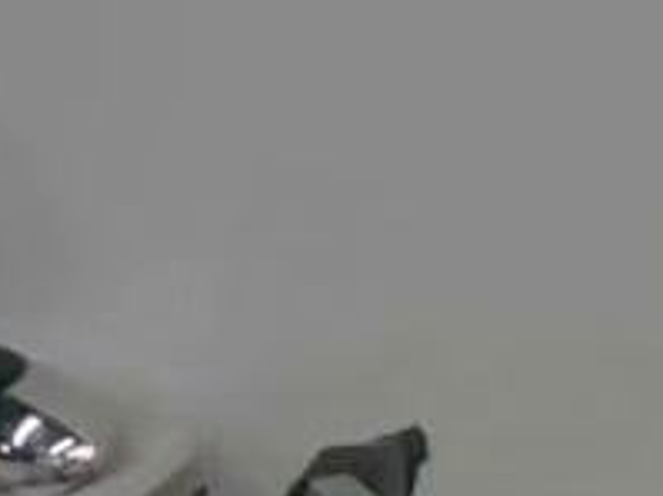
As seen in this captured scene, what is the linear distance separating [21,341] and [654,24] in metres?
0.442

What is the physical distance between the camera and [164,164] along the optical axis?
71.5 cm

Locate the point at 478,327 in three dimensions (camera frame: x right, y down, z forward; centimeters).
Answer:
(8.9, 4.8, 66.0)

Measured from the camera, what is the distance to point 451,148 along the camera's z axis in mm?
654

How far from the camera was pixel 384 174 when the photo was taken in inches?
26.35

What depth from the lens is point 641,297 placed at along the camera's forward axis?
0.626m

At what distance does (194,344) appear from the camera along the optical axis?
0.721 metres

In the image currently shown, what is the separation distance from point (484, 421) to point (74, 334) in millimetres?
264

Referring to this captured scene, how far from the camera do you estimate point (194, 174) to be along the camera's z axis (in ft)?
2.325

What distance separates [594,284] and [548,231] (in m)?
0.042

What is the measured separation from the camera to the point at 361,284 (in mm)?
681

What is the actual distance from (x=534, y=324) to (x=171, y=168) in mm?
243

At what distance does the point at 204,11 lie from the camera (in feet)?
2.286

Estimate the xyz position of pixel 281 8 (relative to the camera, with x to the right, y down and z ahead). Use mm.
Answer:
(-27, -144, 681)

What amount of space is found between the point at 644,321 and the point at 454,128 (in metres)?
0.160

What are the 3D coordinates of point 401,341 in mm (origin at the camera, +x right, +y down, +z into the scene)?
(45, 56, 677)

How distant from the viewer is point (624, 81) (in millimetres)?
617

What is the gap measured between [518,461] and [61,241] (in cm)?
31.5
